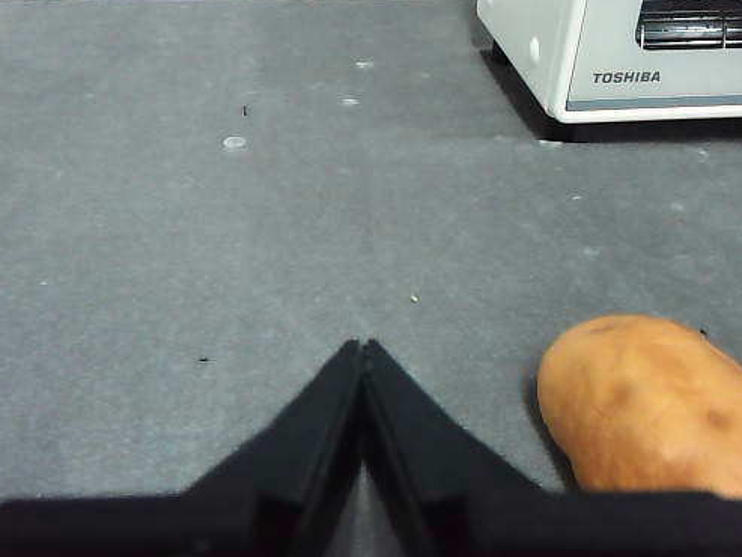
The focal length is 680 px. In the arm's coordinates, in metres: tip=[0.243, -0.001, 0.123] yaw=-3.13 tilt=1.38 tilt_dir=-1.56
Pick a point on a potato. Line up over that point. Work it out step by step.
Potato: pixel (676, 416)
Spot straight below the gripper: below the image
Gap right in the image ≈ 0.090 m
Gap up in the image ≈ 0.048 m
Image right, in the arm's axes = (cos(yaw), sin(yaw)) = (cos(-3.13), sin(-3.13)) = (-1.000, -0.012)
Image up, in the arm's axes = (-sin(yaw), cos(yaw)) = (0.012, -1.000)
Move = gap right * image right + gap up * image up = 0.090 * (-1.000, -0.012) + 0.048 * (0.012, -1.000) = (-0.089, -0.049) m
Target = tip + move = (0.243, -0.001) + (-0.089, -0.049) = (0.154, -0.050) m
Distance to move = sqrt((-0.089)^2 + (-0.049)^2) = 0.102 m
Already lined up (within 0.02 m)? 0.102 >= 0.02, so no
